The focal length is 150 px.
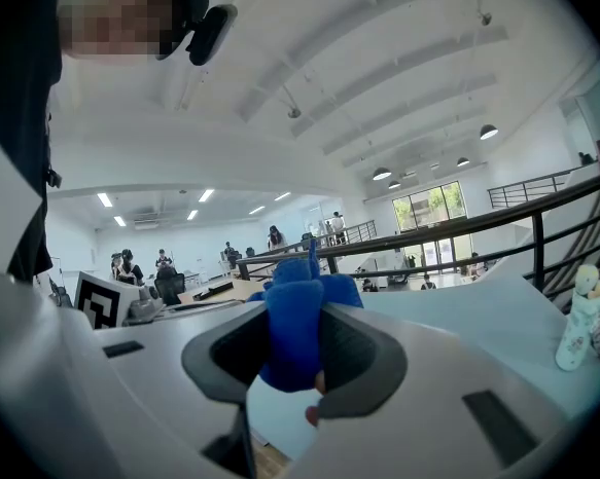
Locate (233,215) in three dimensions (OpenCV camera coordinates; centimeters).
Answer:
(-260.4, -91.1, 558.0)

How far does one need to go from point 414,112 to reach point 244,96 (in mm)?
4334

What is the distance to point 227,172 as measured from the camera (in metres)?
2.156

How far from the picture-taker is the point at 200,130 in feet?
5.898

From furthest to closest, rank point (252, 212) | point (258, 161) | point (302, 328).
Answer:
1. point (252, 212)
2. point (258, 161)
3. point (302, 328)

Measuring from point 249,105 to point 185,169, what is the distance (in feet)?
5.862

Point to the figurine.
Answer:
(580, 322)

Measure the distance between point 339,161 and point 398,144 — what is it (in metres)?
2.342

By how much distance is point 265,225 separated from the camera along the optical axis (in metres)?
6.189

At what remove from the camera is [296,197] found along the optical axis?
5922mm

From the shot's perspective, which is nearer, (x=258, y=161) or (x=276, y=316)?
(x=276, y=316)

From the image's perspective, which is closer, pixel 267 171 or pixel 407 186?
pixel 267 171

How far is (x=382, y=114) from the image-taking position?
10.259 feet

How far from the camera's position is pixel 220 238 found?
5.521m

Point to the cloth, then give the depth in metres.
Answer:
(293, 322), 0.088 metres

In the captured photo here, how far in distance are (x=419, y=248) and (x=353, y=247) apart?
7534 mm

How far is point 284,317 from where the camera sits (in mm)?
89

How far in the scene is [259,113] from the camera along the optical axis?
7.923ft

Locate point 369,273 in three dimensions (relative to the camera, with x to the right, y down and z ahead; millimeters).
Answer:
(521, 264, 1089)
